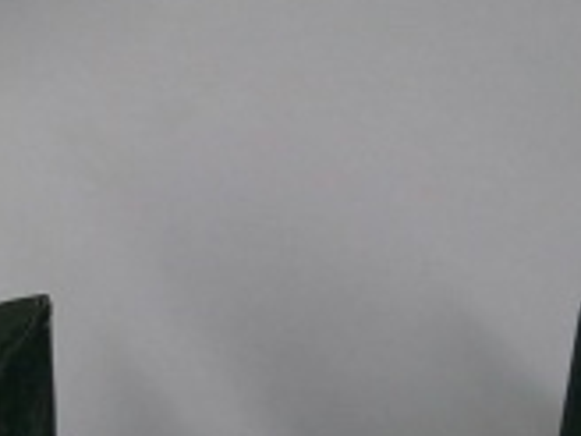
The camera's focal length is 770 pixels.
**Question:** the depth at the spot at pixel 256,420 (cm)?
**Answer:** 13.9 cm

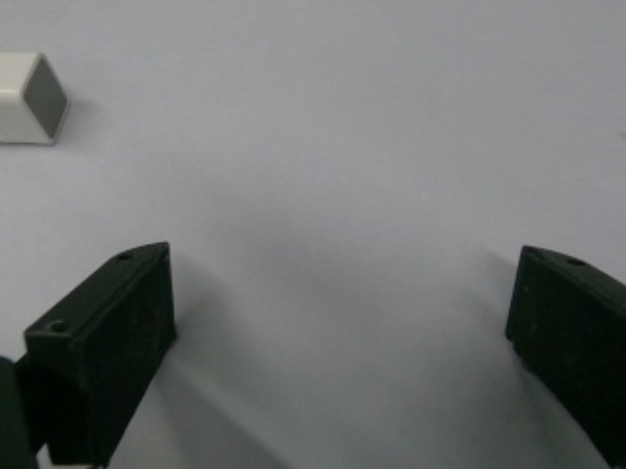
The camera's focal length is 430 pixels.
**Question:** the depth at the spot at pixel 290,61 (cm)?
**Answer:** 14.6 cm

